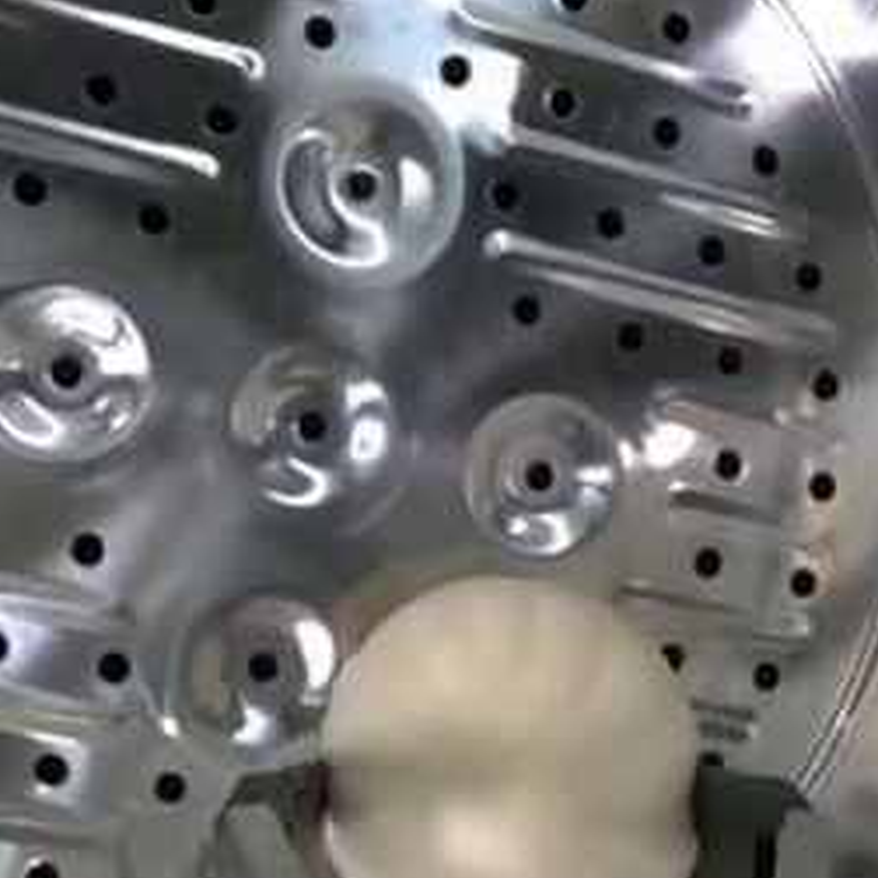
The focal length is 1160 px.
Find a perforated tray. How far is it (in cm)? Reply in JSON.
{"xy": [26, 397], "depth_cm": 23.4}
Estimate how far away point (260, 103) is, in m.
0.24
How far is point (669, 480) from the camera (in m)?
0.26
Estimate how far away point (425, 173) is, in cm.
24.7
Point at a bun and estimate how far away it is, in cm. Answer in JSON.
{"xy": [501, 736], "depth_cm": 22.9}
